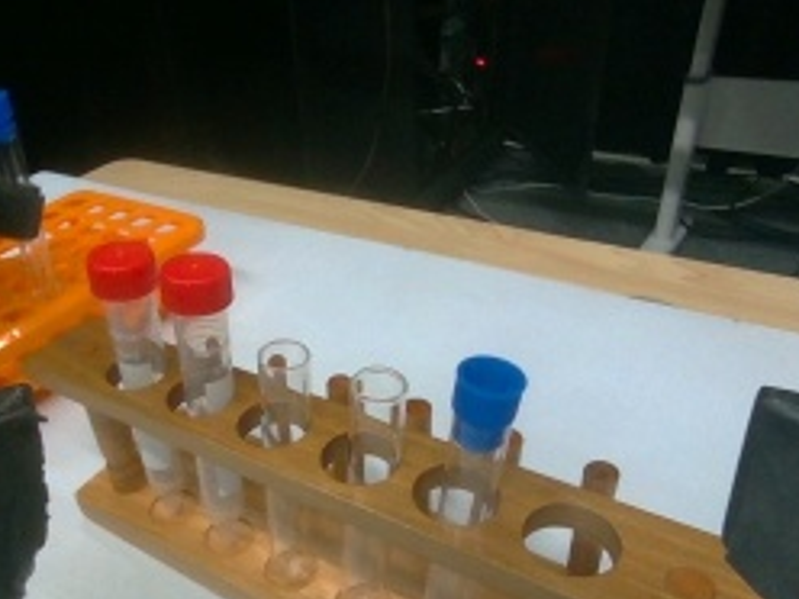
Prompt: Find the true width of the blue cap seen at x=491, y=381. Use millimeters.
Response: 14 mm.

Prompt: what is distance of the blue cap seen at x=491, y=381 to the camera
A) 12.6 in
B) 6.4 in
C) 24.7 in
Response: B) 6.4 in

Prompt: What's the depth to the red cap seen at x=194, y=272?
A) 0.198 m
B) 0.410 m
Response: A) 0.198 m

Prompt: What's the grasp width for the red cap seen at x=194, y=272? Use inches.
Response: 0.7 in.

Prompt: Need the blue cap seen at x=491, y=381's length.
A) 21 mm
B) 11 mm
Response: A) 21 mm

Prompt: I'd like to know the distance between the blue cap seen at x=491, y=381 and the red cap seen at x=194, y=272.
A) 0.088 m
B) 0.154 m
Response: A) 0.088 m

